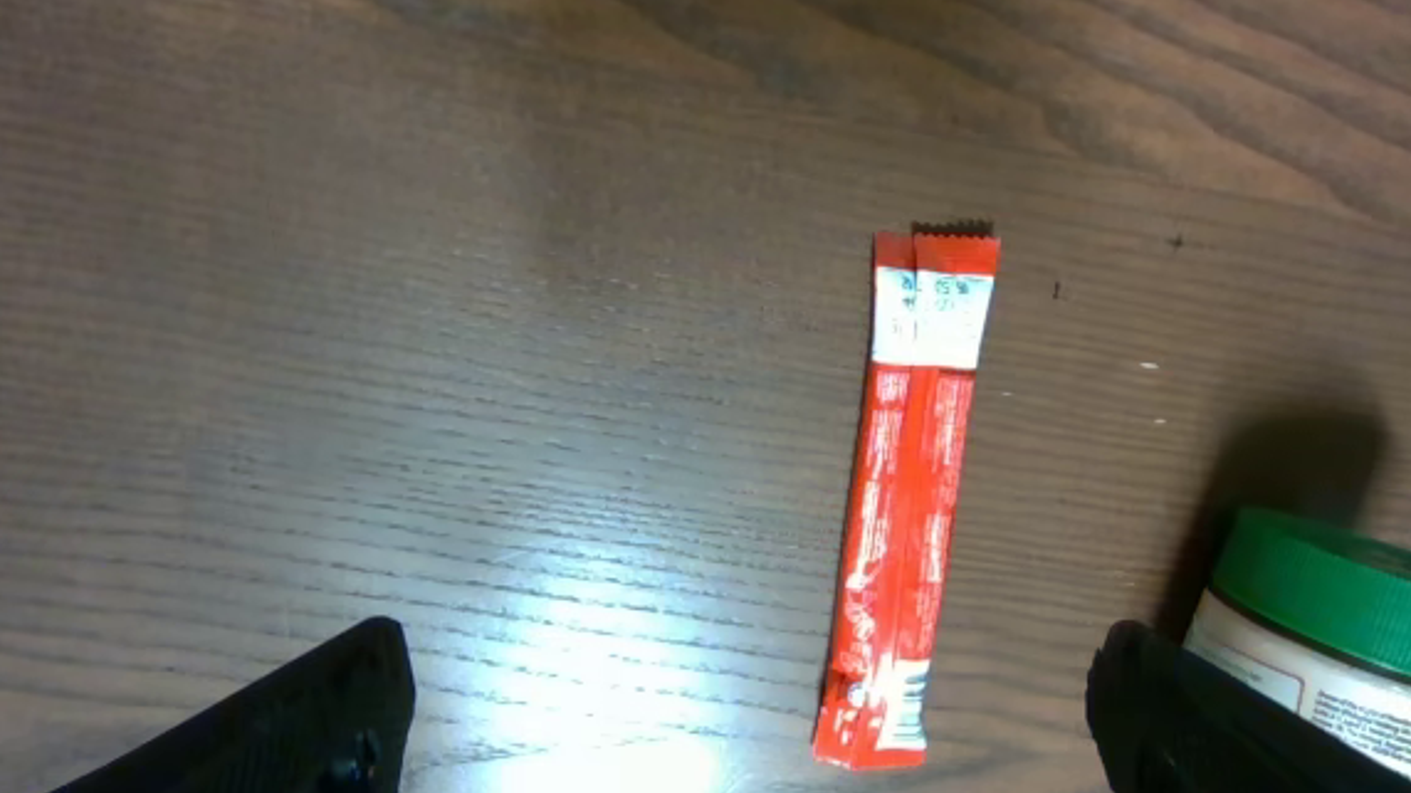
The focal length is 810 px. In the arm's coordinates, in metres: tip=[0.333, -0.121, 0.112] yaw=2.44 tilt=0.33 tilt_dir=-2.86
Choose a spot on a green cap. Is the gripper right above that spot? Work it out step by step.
Green cap: at (1372, 601)
Spot straight below the gripper: (657, 423)
Error right in the picture ≈ 0.171 m
Error up in the picture ≈ -0.038 m
Picture right, in the arm's axes = (cos(yaw), sin(yaw)) = (cos(2.44), sin(2.44)) = (-0.764, 0.645)
Picture up, in the arm's axes = (-sin(yaw), cos(yaw)) = (-0.645, -0.764)
Move = error right · picture right + error up · picture up = 0.171 · (-0.764, 0.645) + (-0.038) · (-0.645, -0.764) = (-0.106, 0.139) m
Target = tip + move = (0.333, -0.121) + (-0.106, 0.139) = (0.227, 0.018) m
Length of the move = √((-0.106)² + 0.139²) = 0.175 m
Lined up (within 0.02 m)? 0.175 ≥ 0.02, so no
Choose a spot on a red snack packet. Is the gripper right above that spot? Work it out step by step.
Red snack packet: at (932, 265)
Spot straight below the gripper: (657, 423)
Error right in the picture ≈ 0.073 m
Error up in the picture ≈ 0.042 m
Picture right, in the arm's axes = (cos(yaw), sin(yaw)) = (cos(2.44), sin(2.44)) = (-0.764, 0.645)
Picture up, in the arm's axes = (-sin(yaw), cos(yaw)) = (-0.645, -0.764)
Move = error right · picture right + error up · picture up = 0.073 · (-0.764, 0.645) + 0.042 · (-0.645, -0.764) = (-0.083, 0.015) m
Target = tip + move = (0.333, -0.121) + (-0.083, 0.015) = (0.250, -0.106) m
Length of the move = √((-0.083)² + 0.015²) = 0.084 m
Lined up (within 0.02 m)? 0.084 ≥ 0.02, so no
